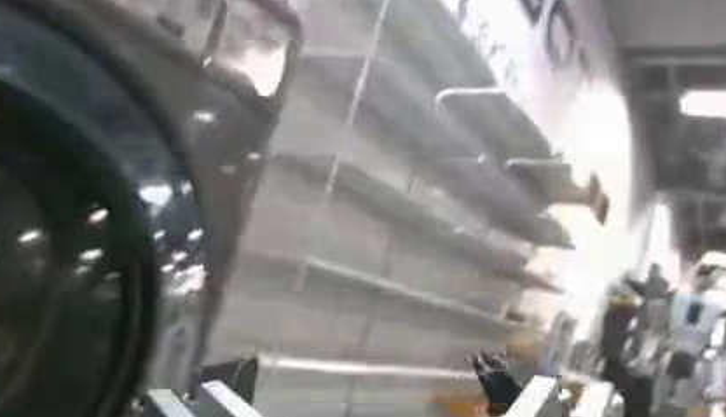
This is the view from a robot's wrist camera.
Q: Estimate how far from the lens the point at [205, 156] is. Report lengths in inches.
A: Roughly 25.8 in
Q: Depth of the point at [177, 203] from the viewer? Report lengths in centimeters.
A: Roughly 63.9 cm
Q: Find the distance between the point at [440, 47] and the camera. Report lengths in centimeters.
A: Roughly 239.1 cm
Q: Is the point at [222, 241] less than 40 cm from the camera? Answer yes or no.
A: No
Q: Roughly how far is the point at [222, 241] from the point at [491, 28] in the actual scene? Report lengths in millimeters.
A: Roughly 3111 mm
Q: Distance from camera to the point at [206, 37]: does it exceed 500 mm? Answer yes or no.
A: Yes
